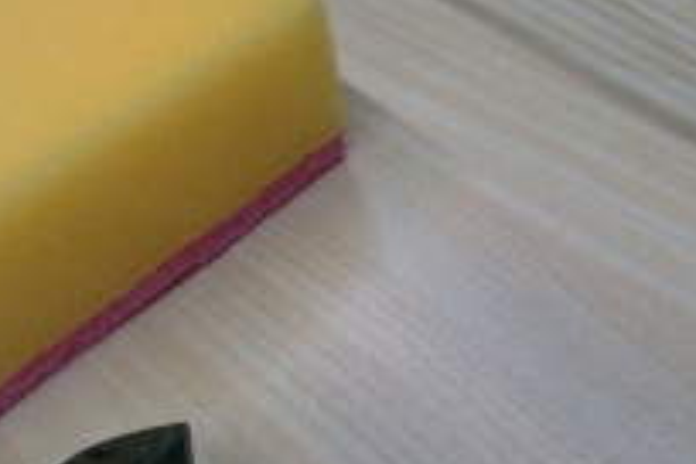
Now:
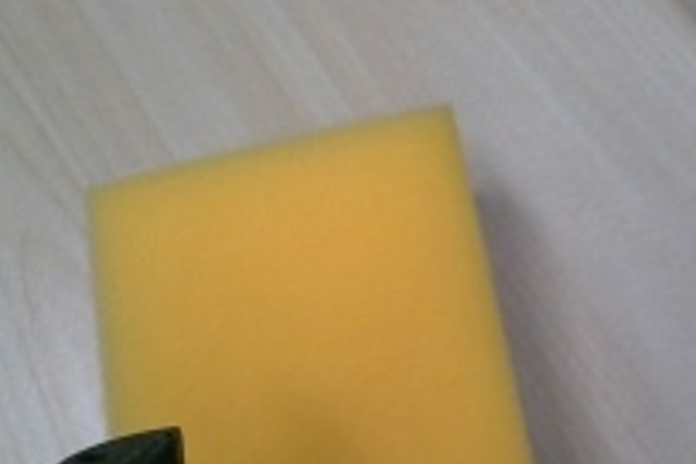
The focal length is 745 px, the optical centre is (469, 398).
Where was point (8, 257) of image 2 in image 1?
out of view
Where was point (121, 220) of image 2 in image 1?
out of view
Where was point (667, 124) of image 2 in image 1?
out of view
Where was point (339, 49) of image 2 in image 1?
out of view
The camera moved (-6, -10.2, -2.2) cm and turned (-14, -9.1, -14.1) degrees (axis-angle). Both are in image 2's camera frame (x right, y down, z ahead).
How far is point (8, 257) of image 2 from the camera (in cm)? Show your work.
Match in image 1: out of view, so can't triangulate
Depth ≈ 16.9 cm
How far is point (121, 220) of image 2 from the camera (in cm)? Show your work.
Match in image 1: out of view, so can't triangulate
Depth ≈ 13.5 cm
